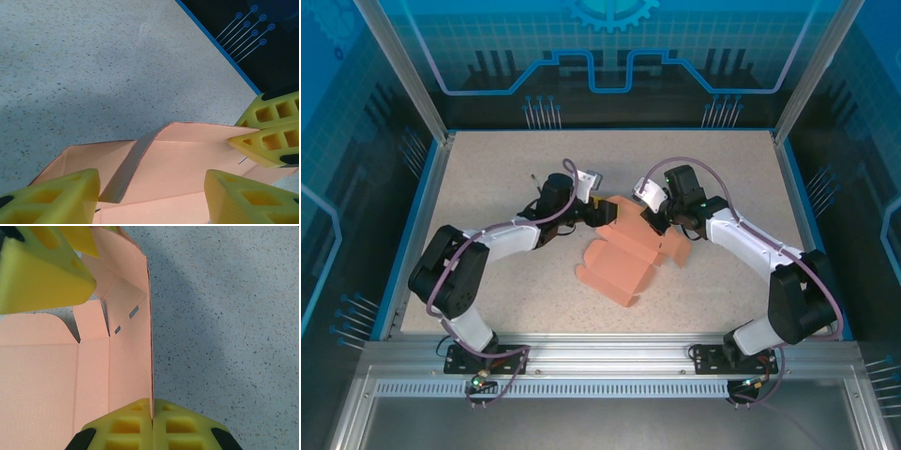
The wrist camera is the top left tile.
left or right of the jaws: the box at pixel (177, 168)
The answer is right.
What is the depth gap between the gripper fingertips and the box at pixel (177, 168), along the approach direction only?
Roughly 5.8 cm ahead of the tips.
